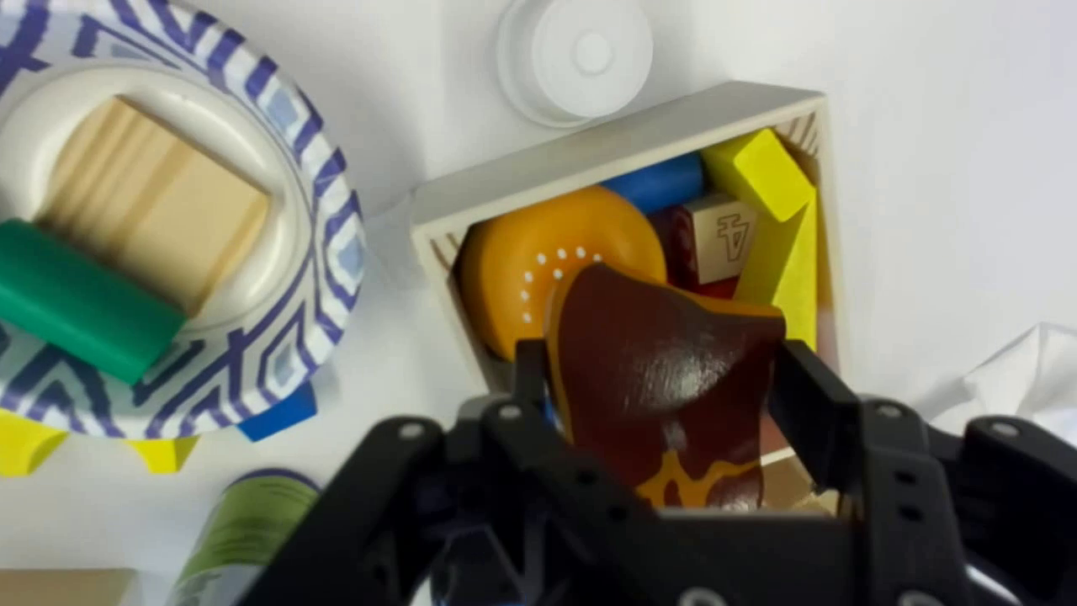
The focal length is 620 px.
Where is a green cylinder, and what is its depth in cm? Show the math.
Location: (85, 299)
Opposite edges: (55, 345), (99, 260)
Apparent size = sqrt((99 - 55)^2 + (345 - 260)^2) = 96 px
Physical size: about 3.1 cm
Distance = focal length * physical size / apparent size = 620 * 3.1 / 96 = 20.0 cm
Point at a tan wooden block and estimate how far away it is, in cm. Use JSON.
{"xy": [164, 202], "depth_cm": 21.8}
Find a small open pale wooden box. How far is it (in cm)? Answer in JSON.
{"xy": [623, 143], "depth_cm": 19.7}
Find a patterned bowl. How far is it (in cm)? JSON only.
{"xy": [330, 252], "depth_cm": 20.9}
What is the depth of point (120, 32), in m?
0.181
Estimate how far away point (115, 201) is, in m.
0.216
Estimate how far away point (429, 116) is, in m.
0.231
